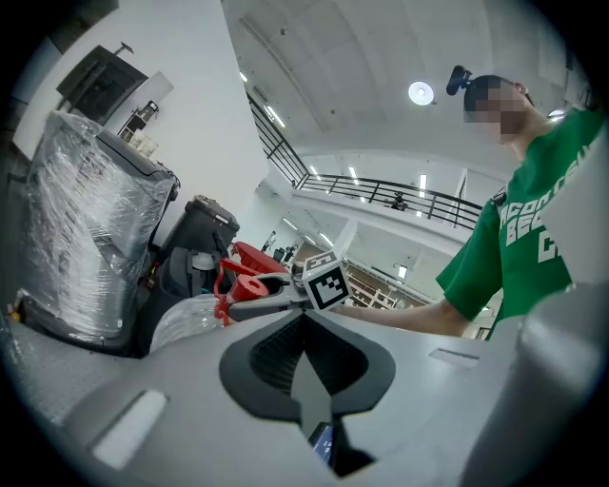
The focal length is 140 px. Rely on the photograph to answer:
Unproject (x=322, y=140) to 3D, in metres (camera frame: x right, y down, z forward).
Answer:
(0.740, -4.211, 5.175)

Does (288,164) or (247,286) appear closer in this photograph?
(247,286)

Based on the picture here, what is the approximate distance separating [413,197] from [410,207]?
22.42 inches

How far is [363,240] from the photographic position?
451.3 centimetres

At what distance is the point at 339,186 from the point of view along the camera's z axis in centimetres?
415.5

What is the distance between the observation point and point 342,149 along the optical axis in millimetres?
4528

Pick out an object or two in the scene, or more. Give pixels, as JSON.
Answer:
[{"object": "jug", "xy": [186, 321]}]

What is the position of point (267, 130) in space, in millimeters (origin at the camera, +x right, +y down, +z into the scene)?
(-1025, -3178, 3426)

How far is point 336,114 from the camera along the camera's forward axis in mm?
4034

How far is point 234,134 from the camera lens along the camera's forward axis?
162.5cm

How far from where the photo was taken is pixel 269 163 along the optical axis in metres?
3.71

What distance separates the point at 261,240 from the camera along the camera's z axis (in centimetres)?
582.2

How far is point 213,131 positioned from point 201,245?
1.53 m

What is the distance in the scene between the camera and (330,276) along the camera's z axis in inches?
7.60

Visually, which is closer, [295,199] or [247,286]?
[247,286]

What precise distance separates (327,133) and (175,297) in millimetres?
6660

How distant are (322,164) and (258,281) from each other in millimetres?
7844
